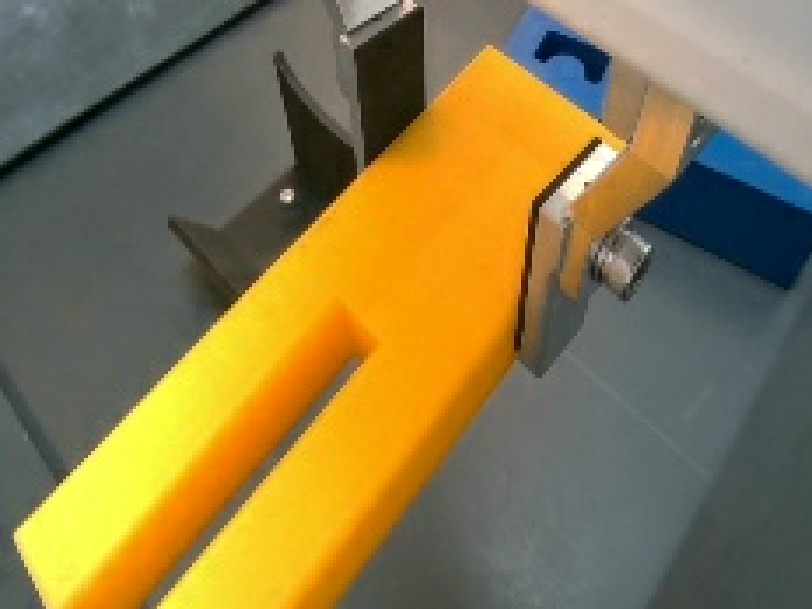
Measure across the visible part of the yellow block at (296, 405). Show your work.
Actual size ≈ 5.8 cm
Endpoints: (206, 337), (412, 494)
Size in the image = √((412 - 206)² + (494 - 337)²) = 259 px
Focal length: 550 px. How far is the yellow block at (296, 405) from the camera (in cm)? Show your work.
Distance from the camera = focal length × actual size / size in the image = 550 × 5.8 / 259 = 12.3 cm
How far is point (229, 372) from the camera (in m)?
0.128
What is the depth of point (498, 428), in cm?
32.2
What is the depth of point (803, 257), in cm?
34.4
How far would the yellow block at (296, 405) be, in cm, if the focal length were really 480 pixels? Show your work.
Distance from the camera = focal length × actual size / size in the image = 480 × 5.8 / 259 = 10.7 cm
